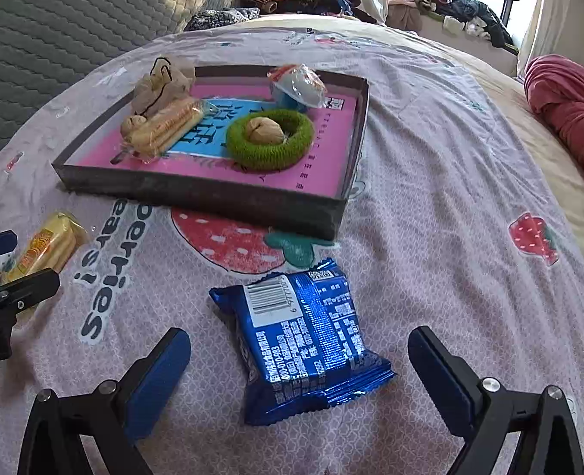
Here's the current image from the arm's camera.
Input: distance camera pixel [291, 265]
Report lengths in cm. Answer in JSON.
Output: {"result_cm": 15.5}
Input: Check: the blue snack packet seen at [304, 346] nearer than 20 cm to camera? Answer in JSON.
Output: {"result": true}
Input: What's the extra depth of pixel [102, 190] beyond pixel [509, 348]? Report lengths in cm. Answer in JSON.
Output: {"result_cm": 8.5}
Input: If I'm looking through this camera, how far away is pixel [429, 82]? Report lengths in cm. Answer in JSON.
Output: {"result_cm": 36.4}
